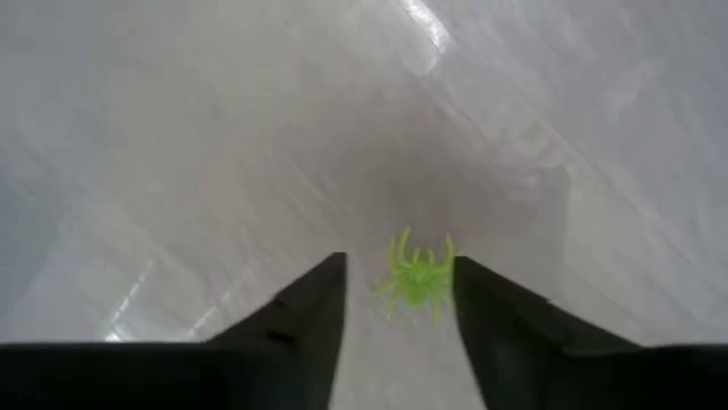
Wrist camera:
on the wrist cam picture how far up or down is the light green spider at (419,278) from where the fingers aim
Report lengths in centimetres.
Down by 0.7 cm.

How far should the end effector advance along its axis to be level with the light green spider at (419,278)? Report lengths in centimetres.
0.7 cm.

